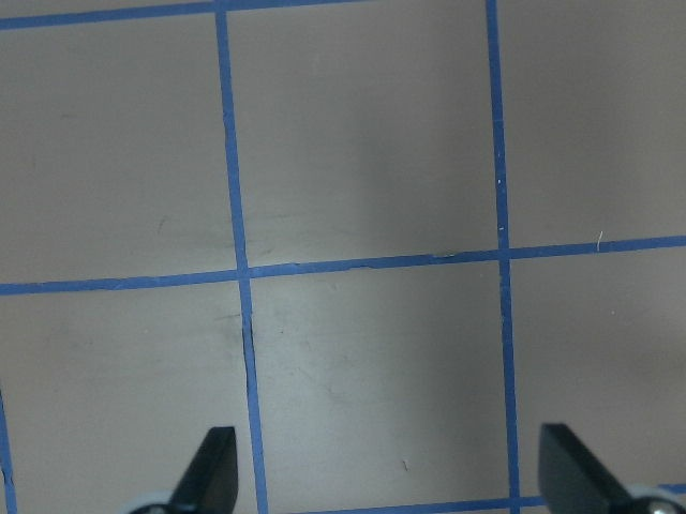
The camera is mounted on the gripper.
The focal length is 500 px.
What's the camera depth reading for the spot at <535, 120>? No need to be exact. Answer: Approx. 0.45 m
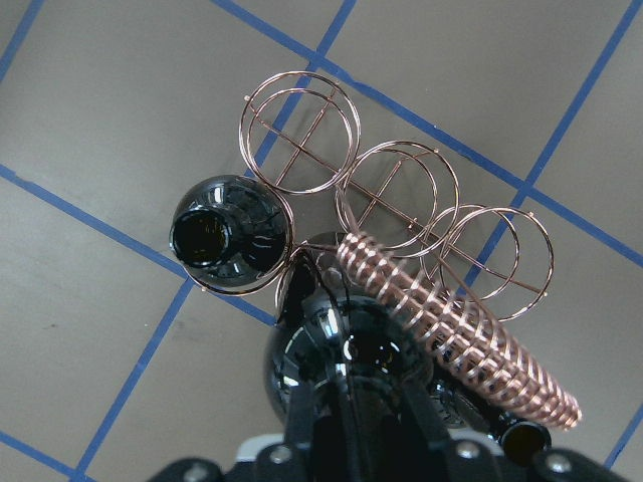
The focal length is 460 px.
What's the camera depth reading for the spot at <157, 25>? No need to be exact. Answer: Approx. 0.42 m
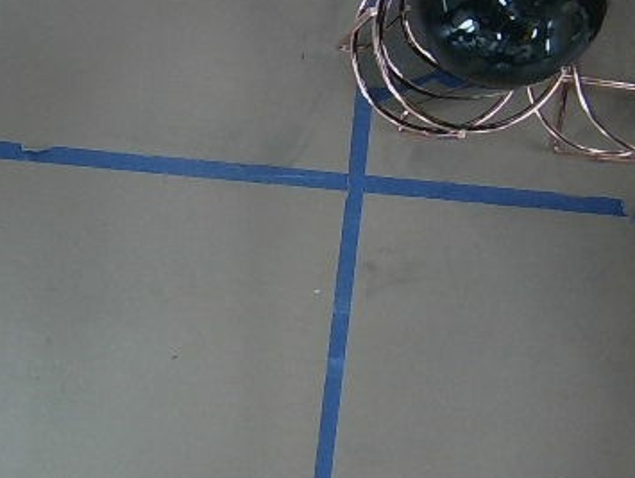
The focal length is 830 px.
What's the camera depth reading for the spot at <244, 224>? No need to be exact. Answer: Approx. 0.47 m
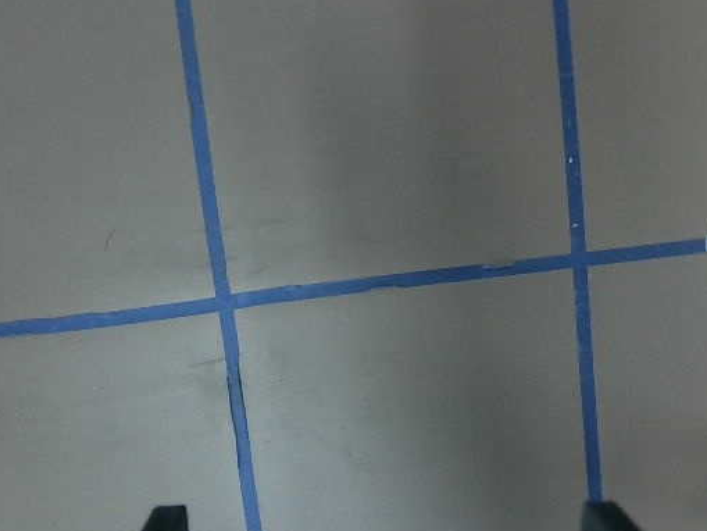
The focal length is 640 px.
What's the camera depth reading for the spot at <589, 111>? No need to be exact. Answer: Approx. 0.43 m
